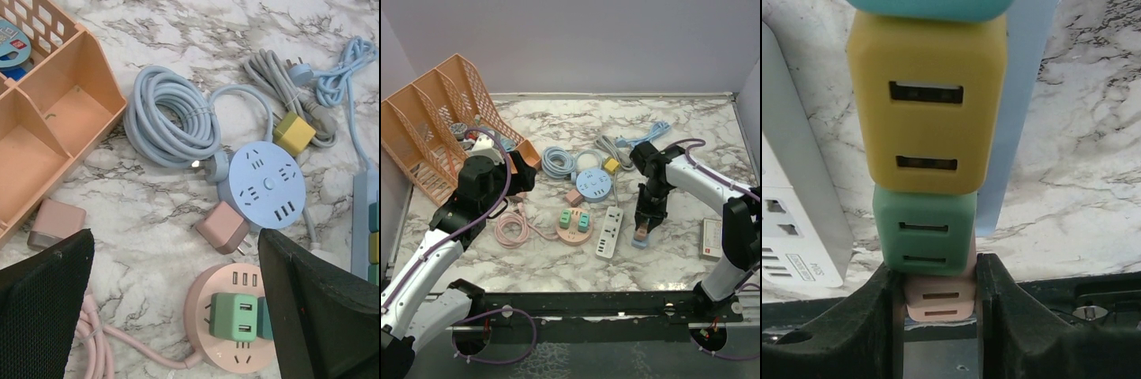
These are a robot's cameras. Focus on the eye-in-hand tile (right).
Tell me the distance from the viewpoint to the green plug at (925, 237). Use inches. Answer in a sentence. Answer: The green plug at (925, 237) sits 4.0 inches from the camera.
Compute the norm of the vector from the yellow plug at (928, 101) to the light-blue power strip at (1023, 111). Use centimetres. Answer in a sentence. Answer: The Euclidean distance from the yellow plug at (928, 101) to the light-blue power strip at (1023, 111) measures 6.4 centimetres.
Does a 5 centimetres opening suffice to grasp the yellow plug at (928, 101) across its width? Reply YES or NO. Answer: YES.
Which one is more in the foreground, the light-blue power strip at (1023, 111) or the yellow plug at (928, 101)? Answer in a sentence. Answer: The light-blue power strip at (1023, 111) and the yellow plug at (928, 101) differ in depth, and the closer of them is the yellow plug.
